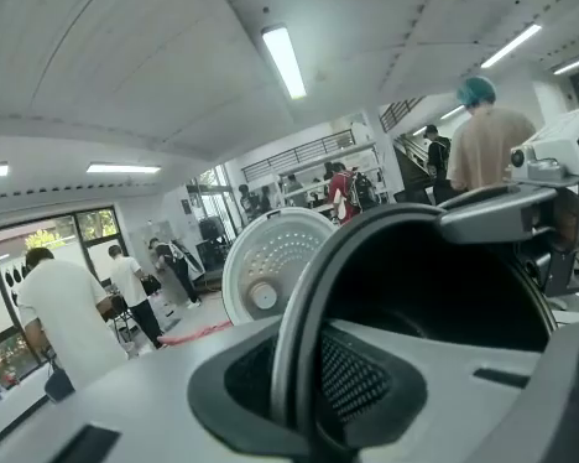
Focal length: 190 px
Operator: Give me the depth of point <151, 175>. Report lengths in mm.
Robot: Looks like 3515 millimetres.
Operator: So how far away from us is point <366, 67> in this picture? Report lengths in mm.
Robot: The camera is 2079 millimetres from point <366, 67>.
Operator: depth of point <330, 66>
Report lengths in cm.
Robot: Approximately 196.4 centimetres.
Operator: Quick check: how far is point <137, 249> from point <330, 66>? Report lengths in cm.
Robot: About 474.9 centimetres.
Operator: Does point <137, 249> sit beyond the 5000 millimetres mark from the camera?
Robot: No.
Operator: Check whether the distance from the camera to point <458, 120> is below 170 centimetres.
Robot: No.
